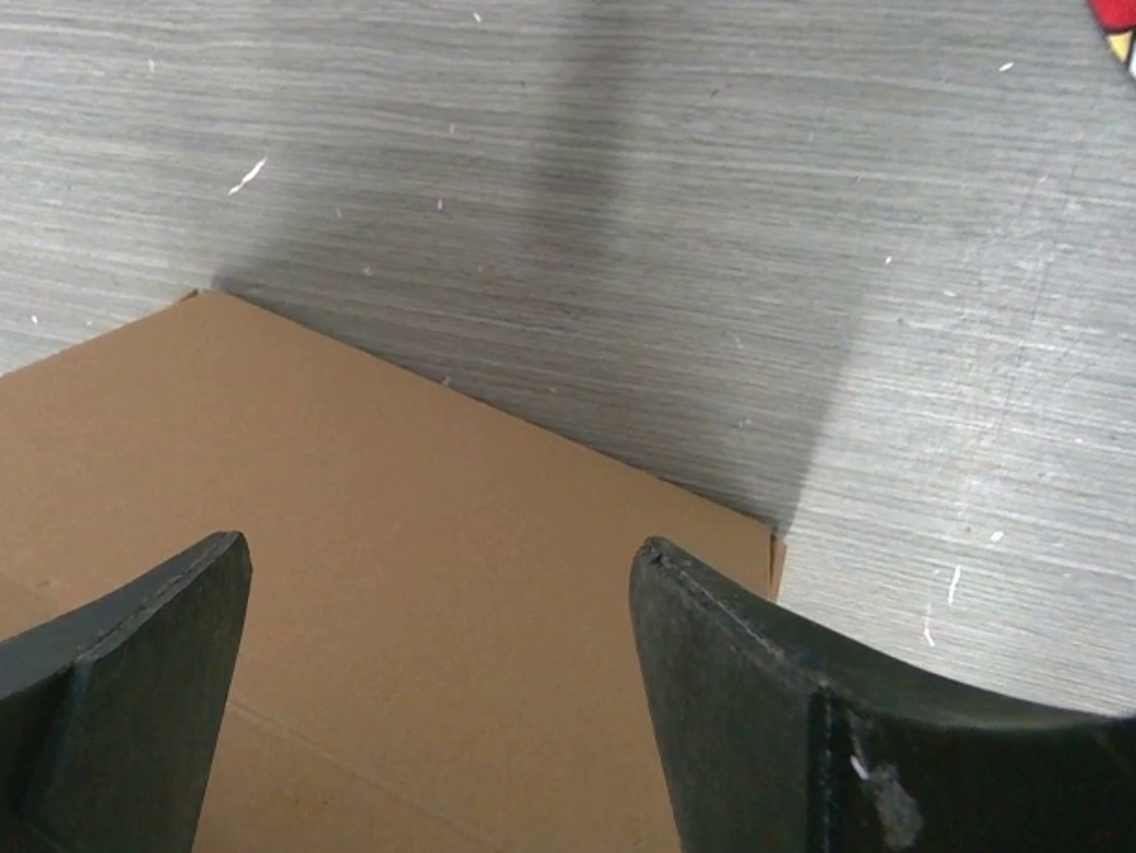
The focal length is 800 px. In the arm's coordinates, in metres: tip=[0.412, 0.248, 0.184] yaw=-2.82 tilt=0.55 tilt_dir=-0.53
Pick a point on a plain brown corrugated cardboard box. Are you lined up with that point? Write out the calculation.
Plain brown corrugated cardboard box: pixel (433, 759)
Where the gripper would land: (616, 307)
Gap right in the picture ≈ -0.005 m
Gap up in the picture ≈ -0.065 m
Picture right, in the arm's axes = (cos(yaw), sin(yaw)) = (cos(-2.82), sin(-2.82)) = (-0.949, -0.316)
Picture up, in the arm's axes = (-sin(yaw), cos(yaw)) = (0.316, -0.949)
Move = gap right · picture right + gap up · picture up = -0.005 · (-0.949, -0.316) + (-0.065) · (0.316, -0.949) = (-0.016, 0.063) m
Target = tip + move = (0.412, 0.248) + (-0.016, 0.063) = (0.396, 0.311) m
Length of the move = √((-0.016)² + 0.063²) = 0.065 m
Lined up (within 0.02 m)? 0.065 ≥ 0.02, so no
